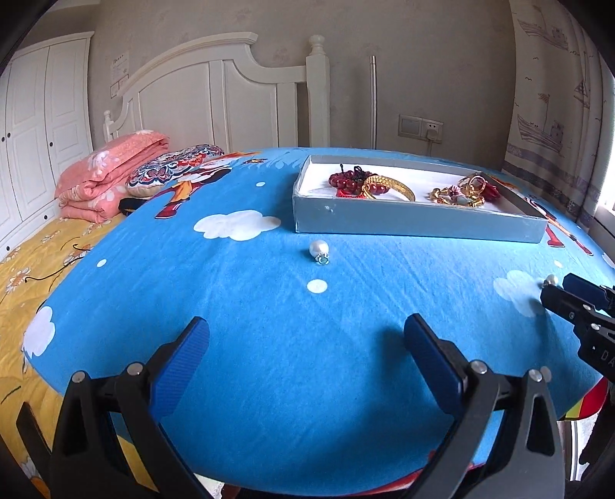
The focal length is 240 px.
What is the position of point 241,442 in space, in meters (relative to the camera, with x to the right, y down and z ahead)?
(-0.027, 0.078, 0.072)

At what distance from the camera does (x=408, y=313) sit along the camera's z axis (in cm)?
12.6

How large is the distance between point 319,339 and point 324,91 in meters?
0.857

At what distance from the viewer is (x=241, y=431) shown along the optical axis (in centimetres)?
7.6

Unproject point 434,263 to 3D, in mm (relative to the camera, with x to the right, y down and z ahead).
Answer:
(98, 8, 163)

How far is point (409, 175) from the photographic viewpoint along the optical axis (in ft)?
1.032

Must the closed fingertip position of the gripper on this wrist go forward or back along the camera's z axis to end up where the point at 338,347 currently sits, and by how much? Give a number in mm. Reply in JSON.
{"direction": "back", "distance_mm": 19}

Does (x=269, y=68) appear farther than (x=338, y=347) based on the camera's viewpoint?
Yes

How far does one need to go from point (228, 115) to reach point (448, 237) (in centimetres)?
100.1

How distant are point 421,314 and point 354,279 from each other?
0.050 metres

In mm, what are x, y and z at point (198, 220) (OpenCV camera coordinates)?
(-117, -35, 237)

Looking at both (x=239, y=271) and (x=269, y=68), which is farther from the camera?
(x=269, y=68)

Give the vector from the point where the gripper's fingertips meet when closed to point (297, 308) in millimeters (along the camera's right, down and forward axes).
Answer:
(-5, -3, 4)

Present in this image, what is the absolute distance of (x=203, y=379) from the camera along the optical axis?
96 mm

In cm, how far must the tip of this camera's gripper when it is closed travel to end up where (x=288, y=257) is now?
5.6

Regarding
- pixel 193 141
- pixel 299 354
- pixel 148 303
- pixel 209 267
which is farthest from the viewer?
pixel 193 141

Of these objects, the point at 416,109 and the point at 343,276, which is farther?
the point at 416,109

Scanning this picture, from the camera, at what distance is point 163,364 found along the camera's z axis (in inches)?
2.73

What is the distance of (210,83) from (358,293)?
1.103 metres

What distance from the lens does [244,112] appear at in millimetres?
837

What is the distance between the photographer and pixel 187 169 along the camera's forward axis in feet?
1.986

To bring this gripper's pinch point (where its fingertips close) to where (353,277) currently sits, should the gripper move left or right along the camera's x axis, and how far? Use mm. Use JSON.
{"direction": "right", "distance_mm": 31}

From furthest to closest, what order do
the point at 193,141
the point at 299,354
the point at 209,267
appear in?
the point at 193,141 → the point at 209,267 → the point at 299,354

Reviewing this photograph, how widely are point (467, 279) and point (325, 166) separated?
0.247 meters

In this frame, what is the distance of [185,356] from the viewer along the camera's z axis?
0.278 feet

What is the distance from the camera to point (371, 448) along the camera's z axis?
0.068 meters

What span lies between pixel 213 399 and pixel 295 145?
925 millimetres
